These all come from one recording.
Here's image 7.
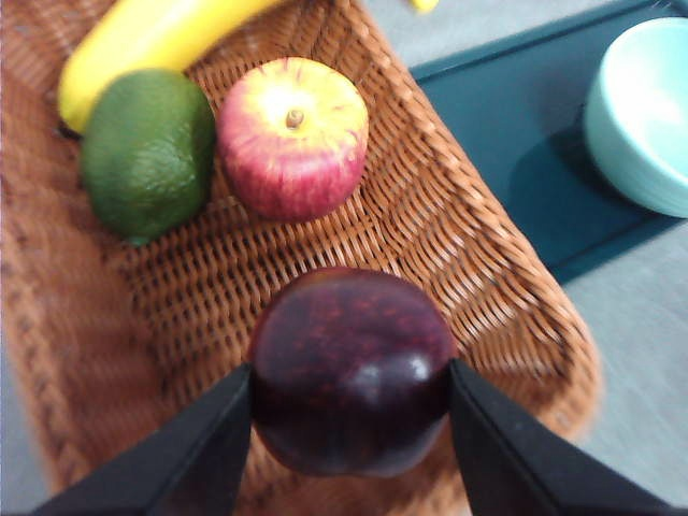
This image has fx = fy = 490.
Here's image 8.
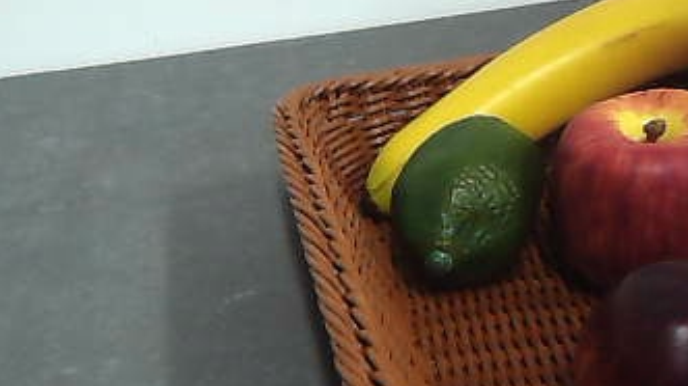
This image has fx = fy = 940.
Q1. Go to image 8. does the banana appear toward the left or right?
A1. Right

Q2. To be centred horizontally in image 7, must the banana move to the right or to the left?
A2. Right

